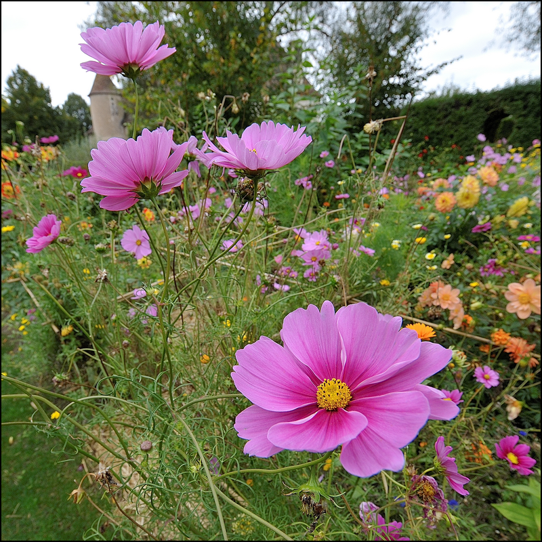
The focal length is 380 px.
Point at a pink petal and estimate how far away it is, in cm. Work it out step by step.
Position in the image: (318, 431)
Opposite edges: (269, 439), (366, 422)
Apparent size = √((366 - 269)² + (439 - 422)²) = 98 px
Physical size ≈ 3.7 cm
Depth = focal length × physical size / apparent size = 380 × 3.7 / 98 = 14.3 cm
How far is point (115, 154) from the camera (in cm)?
17.7
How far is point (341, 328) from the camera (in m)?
0.167
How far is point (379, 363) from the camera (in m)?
0.162
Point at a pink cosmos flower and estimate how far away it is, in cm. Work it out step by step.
Position in the image: (339, 386)
Opposite edges: (238, 388), (455, 404)
Apparent size = √((455 - 238)² + (404 - 388)²) = 218 px
Physical size ≈ 9.1 cm
Depth = focal length × physical size / apparent size = 380 × 9.1 / 218 = 15.9 cm
